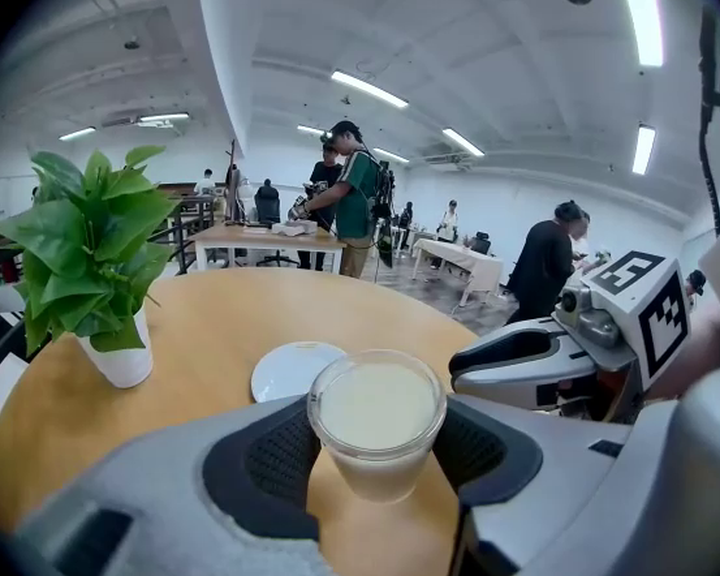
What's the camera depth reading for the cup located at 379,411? ~70 mm
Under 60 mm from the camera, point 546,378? Nope
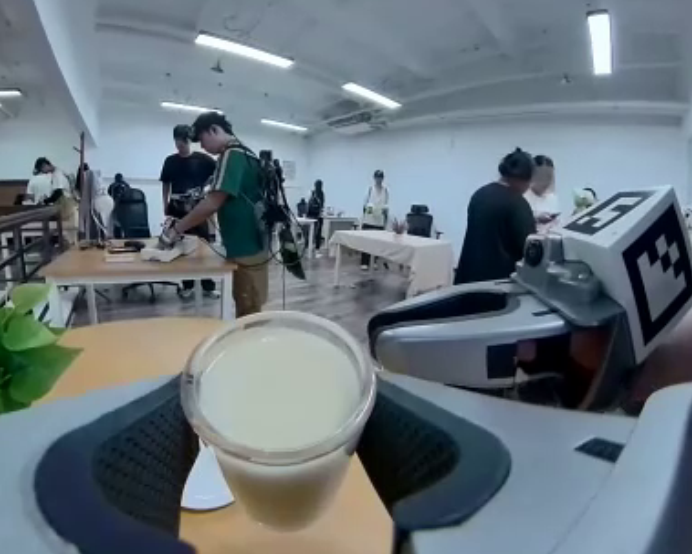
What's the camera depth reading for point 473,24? ~2903 mm
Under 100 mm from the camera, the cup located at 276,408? Yep
